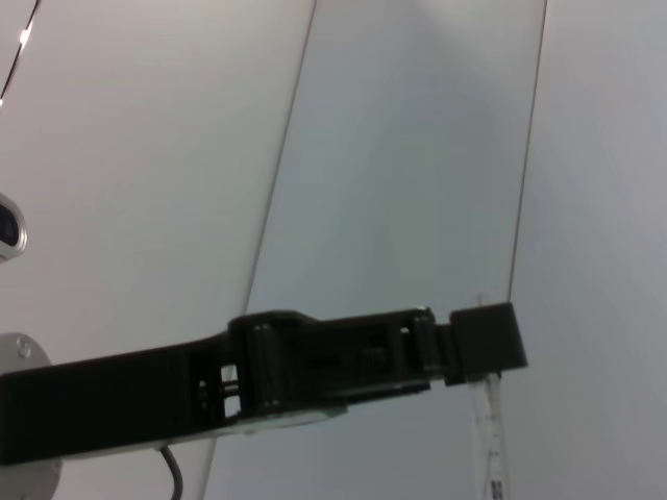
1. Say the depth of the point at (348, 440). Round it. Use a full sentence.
The point at (348, 440) lies at roughly 66 cm from the camera.
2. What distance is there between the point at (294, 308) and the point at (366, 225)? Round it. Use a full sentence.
In the real scene, the point at (294, 308) and the point at (366, 225) are separated by 15 cm, point to point.
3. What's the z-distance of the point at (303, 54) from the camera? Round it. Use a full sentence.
The point at (303, 54) sits 99 cm from the camera.
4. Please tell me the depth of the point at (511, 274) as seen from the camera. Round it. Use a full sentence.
The point at (511, 274) has a depth from the camera of 59 cm.
